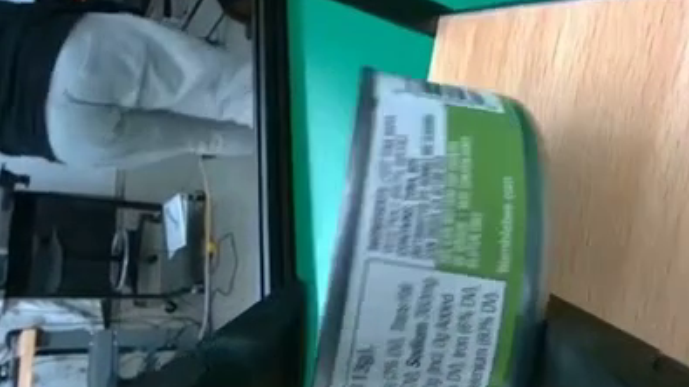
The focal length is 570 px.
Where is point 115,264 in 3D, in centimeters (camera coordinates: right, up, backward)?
(-134.4, -41.7, -335.3)

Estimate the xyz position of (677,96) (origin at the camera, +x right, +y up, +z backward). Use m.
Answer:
(0.067, 0.019, -0.111)

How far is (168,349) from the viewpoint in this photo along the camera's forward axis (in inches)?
118.08

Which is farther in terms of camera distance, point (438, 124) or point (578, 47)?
point (578, 47)

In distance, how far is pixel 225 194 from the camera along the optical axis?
2891 mm

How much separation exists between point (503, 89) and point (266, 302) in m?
0.094

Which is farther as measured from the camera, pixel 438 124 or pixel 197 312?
pixel 197 312

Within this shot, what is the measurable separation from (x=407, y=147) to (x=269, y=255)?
10.38 inches

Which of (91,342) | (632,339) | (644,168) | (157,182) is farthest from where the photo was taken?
(157,182)

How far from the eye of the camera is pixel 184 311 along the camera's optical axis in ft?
10.689

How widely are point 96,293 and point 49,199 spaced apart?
0.587m

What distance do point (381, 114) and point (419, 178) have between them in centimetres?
1.3

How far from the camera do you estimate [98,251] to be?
328.7 centimetres

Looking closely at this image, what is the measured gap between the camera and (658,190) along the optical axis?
0.367 ft

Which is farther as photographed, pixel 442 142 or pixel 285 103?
pixel 285 103

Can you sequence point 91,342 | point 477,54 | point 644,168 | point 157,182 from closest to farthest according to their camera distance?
1. point 644,168
2. point 477,54
3. point 91,342
4. point 157,182

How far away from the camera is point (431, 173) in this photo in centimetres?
8.6

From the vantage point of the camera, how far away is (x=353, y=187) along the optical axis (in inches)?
3.41

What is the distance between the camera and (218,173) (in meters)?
2.995

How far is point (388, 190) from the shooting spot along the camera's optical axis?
0.085 m

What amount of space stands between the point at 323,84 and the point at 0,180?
2.882 metres

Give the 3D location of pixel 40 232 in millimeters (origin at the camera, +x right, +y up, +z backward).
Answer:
(-1651, -214, -3104)

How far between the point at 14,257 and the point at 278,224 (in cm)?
300.4
